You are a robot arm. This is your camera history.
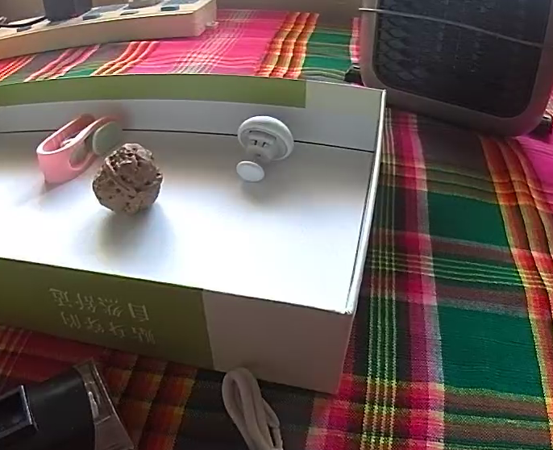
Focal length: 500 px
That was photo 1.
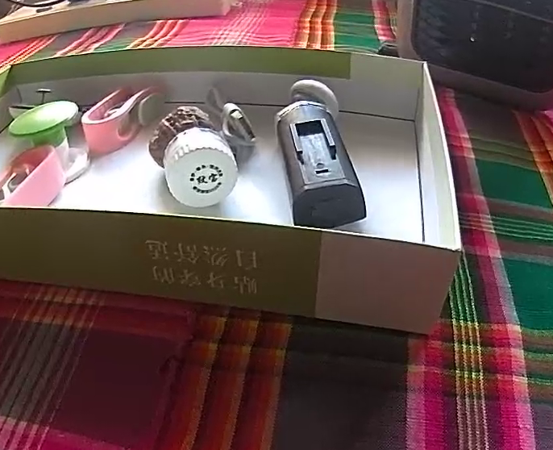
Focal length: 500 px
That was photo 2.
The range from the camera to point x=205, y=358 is 141 mm.
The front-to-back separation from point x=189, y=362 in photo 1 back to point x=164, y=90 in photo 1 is 109 mm.
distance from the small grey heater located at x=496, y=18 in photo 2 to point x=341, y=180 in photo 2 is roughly 173 mm
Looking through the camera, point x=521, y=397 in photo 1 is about 137 mm away.
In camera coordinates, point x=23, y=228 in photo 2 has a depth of 148 mm.
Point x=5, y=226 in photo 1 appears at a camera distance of 205 mm.
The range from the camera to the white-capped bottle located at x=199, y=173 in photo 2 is 185 mm.
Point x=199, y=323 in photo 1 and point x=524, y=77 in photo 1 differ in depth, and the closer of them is point x=199, y=323 in photo 1.
